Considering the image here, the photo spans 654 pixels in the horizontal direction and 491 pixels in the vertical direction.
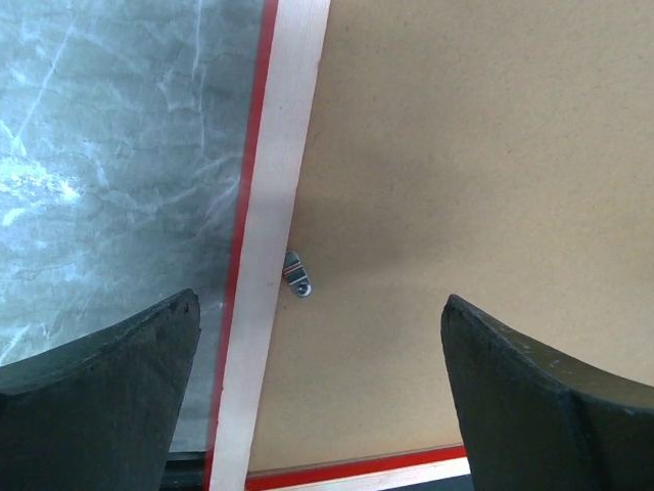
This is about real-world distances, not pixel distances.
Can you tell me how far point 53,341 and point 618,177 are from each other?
25.9cm

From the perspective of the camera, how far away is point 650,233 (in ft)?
0.774

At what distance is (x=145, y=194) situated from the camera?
0.508ft

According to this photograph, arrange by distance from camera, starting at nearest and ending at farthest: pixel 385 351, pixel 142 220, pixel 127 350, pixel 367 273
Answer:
pixel 127 350
pixel 142 220
pixel 367 273
pixel 385 351

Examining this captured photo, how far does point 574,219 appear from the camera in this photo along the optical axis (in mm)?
214

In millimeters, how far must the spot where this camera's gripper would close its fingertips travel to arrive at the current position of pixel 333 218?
39

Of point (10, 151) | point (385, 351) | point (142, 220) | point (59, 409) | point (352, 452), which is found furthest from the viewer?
point (352, 452)

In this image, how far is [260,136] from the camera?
0.158 meters

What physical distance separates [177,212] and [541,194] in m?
0.158

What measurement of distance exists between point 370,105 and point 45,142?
0.357 feet

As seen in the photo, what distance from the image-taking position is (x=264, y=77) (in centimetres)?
15.1

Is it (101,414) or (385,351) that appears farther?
(385,351)

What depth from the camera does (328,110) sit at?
160 millimetres

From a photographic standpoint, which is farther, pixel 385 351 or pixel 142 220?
pixel 385 351

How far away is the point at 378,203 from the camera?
0.580 ft

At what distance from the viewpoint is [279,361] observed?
0.635 feet

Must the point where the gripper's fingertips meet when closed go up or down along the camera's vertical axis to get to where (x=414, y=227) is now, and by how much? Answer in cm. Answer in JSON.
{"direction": "up", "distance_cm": 2.6}

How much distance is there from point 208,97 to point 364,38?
5.8 centimetres

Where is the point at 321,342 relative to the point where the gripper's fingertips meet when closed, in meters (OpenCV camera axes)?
(0.000, 0.024, 0.046)

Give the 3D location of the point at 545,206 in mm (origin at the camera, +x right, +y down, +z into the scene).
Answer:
(102, -18, 204)

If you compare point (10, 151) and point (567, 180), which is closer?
point (10, 151)

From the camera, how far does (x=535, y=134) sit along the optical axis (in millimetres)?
185

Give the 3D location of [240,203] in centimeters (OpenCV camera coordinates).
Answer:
(-3.2, -1.6, 16.6)

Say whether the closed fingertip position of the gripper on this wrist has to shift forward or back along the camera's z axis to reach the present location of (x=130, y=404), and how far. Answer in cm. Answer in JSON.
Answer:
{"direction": "back", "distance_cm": 5.0}

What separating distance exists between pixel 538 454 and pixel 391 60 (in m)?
0.136

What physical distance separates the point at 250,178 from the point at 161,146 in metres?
0.032

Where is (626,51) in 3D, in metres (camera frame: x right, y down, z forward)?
(0.129, -0.083, 0.185)
